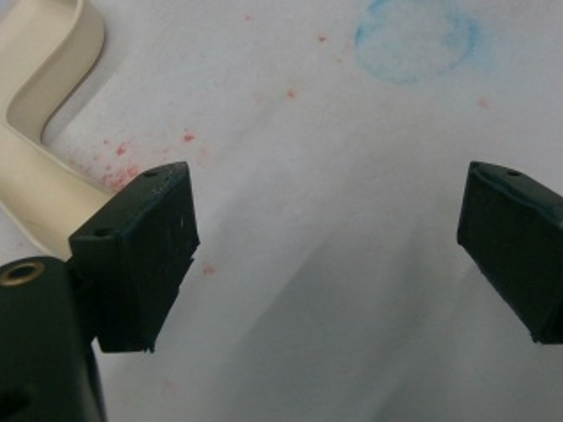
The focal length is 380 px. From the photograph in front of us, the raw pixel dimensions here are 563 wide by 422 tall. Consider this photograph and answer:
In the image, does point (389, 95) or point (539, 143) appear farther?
point (389, 95)

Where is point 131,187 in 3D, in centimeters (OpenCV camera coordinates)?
(-3.7, -0.6, 9.7)

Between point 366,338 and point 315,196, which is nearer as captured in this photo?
point 366,338

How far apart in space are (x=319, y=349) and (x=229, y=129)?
91 mm

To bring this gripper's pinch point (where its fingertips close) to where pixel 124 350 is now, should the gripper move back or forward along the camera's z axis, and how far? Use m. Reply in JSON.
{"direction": "back", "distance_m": 0.024}

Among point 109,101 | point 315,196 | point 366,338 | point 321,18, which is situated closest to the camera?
point 366,338

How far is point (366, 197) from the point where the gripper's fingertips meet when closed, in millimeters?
25

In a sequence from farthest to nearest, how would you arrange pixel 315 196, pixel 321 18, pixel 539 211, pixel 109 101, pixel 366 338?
pixel 109 101, pixel 321 18, pixel 315 196, pixel 366 338, pixel 539 211

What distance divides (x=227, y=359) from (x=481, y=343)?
0.245ft

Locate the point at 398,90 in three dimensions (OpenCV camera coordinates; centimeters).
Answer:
(4.3, -4.4, 13.7)

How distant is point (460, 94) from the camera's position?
129 millimetres

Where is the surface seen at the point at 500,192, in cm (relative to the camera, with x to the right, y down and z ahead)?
(5.1, -0.4, 8.4)

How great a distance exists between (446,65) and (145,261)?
0.12 meters

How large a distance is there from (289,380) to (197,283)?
4.5cm

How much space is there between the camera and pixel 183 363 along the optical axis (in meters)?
0.12

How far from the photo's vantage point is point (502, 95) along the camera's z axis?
0.12 metres

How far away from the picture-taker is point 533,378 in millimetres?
93

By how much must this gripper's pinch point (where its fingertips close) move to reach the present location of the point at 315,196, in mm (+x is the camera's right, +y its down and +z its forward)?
(0, -1, 25)

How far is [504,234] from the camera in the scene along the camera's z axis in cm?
8.5

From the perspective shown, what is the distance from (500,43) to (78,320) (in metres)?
0.15

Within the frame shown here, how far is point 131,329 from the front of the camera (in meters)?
0.08

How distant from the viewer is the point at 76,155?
177 mm

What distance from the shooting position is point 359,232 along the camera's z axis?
122mm

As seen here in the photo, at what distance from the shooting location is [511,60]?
12.8cm

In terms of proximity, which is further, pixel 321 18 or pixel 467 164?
pixel 321 18

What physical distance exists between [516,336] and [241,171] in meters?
0.10

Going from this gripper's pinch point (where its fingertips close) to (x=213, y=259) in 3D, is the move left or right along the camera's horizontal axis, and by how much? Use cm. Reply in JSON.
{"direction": "left", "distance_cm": 3.6}
